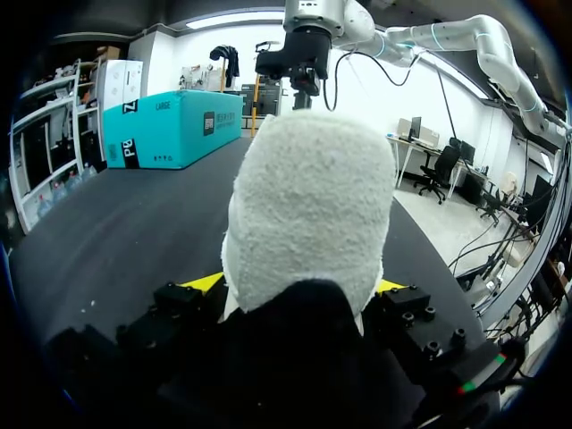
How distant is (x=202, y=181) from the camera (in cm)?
27.7

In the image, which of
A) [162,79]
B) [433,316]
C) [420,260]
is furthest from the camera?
[162,79]

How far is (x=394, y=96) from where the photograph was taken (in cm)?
253.4

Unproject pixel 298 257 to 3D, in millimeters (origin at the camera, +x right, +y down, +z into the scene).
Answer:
(2, 18, 66)

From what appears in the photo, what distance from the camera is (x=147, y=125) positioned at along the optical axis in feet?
0.868

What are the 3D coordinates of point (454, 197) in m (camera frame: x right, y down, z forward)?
(3.413, -0.231, 2.878)

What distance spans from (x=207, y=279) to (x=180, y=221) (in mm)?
121

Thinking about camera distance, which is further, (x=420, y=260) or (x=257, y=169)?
(x=420, y=260)

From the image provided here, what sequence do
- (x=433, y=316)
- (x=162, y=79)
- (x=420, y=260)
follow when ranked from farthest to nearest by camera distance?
(x=162, y=79)
(x=420, y=260)
(x=433, y=316)

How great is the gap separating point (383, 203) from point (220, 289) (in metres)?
0.091

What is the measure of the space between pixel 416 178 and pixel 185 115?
4090 mm

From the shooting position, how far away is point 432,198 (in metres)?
2.568

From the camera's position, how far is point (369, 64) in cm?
225.9

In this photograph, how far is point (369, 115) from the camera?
9.064 feet

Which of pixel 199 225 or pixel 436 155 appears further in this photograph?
pixel 436 155

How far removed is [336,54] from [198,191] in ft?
10.494

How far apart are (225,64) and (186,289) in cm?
289.0

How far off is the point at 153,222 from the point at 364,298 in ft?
0.716

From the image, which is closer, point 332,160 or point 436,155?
point 332,160

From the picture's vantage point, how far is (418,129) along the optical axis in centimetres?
225.2

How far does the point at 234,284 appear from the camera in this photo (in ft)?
0.245

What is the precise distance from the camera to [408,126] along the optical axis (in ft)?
8.987

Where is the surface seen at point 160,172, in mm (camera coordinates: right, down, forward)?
(-261, -69, 299)
